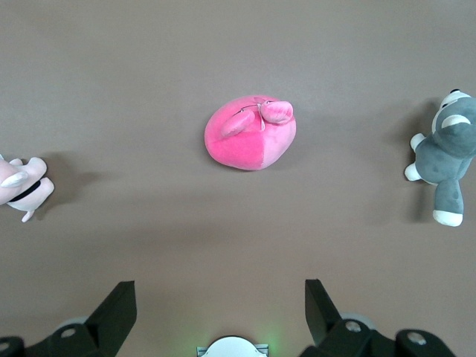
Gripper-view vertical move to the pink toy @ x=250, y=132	Up
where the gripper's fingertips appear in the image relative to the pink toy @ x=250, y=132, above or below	Below
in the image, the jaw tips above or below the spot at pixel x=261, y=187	Below
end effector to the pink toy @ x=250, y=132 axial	40.1 cm
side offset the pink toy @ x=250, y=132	Right by 3.5 cm
